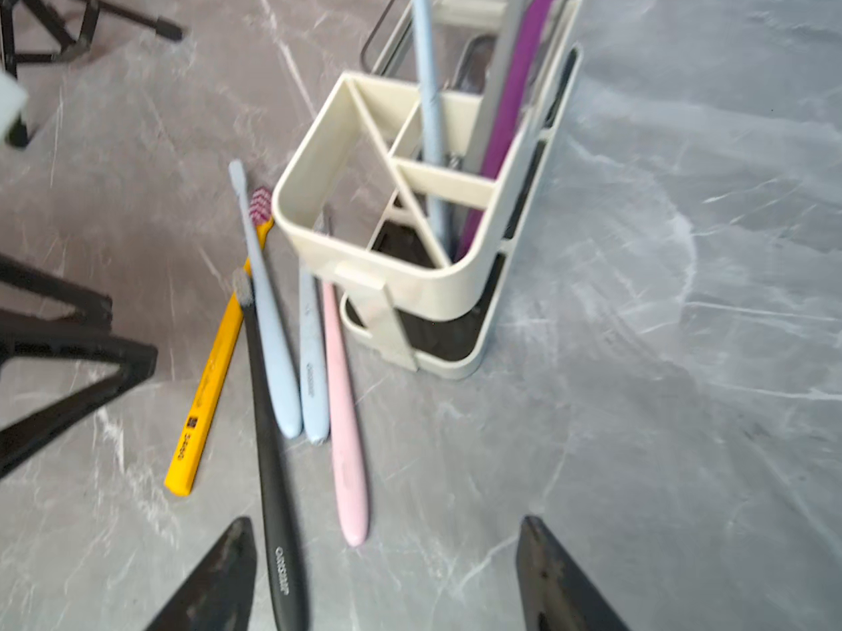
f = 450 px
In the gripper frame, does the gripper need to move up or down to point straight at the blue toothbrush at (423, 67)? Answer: Up
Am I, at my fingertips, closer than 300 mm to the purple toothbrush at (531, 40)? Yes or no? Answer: Yes
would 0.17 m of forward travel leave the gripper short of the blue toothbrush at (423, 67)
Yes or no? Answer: No
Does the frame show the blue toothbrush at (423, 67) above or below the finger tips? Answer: Above
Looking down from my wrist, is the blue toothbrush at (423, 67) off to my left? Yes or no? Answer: No
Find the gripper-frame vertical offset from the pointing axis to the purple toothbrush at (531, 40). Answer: 89 mm up
